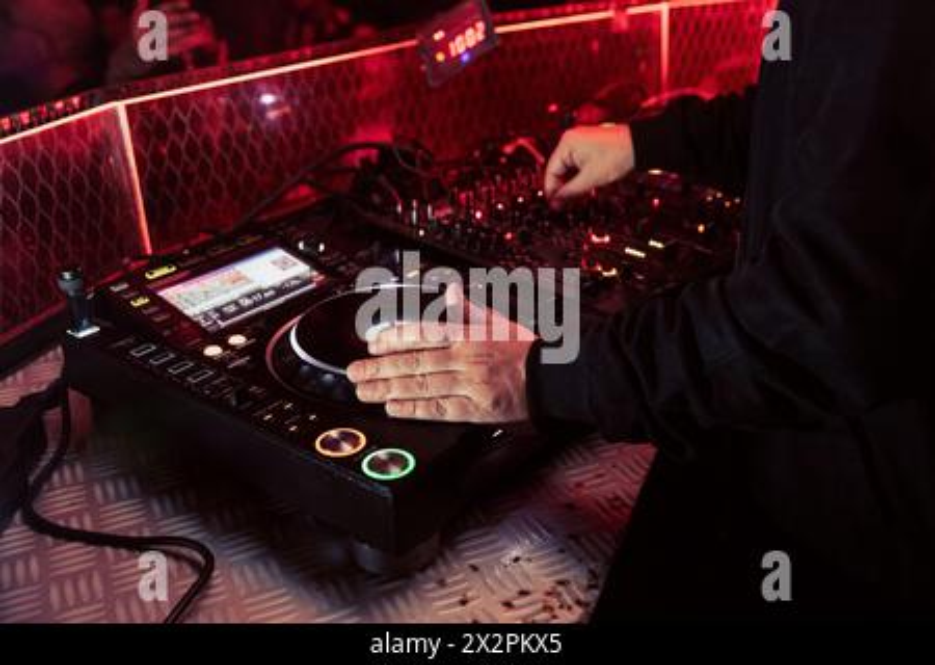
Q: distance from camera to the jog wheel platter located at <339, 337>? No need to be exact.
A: 1.5m.
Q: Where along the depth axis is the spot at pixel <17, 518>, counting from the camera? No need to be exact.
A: 1.5m.
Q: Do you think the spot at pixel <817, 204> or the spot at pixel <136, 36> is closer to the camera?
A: The spot at pixel <817, 204>.
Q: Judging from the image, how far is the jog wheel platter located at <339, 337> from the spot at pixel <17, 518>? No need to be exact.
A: 0.4m.
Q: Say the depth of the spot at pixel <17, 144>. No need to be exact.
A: 1.7m.
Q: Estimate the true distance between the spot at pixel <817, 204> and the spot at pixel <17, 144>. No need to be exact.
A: 0.9m.
